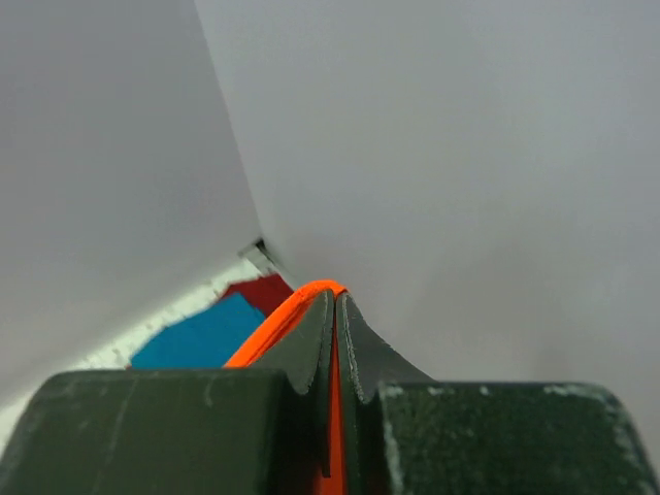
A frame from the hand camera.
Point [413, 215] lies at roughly 43.3 cm from the camera.
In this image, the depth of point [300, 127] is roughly 52.2 cm.
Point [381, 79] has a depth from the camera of 37.1 cm.
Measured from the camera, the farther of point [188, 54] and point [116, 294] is point [116, 294].
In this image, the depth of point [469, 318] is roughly 44.7 cm.
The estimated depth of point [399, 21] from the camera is 32.2 cm.
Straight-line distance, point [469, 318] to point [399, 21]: 30.2 cm.
